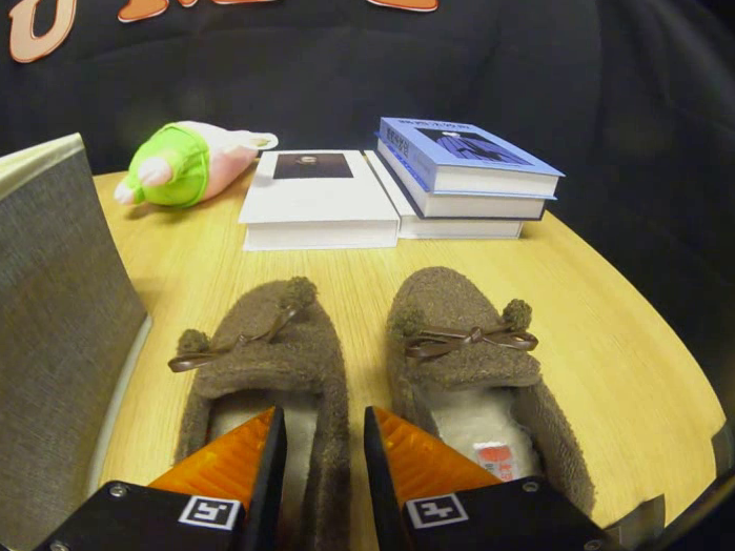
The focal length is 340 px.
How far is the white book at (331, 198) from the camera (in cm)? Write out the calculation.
Real size ≈ 16.2 cm
Endpoints: (244, 201), (387, 197)
Size in the image = √((387 − 244)² + (201 − 197)²) = 143 px
Depth = focal length × real size ÷ size in the image = 340 × 16.2 ÷ 143 = 38.5 cm
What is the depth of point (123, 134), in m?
0.60
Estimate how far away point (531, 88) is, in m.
0.57
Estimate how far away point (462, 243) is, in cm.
37.0
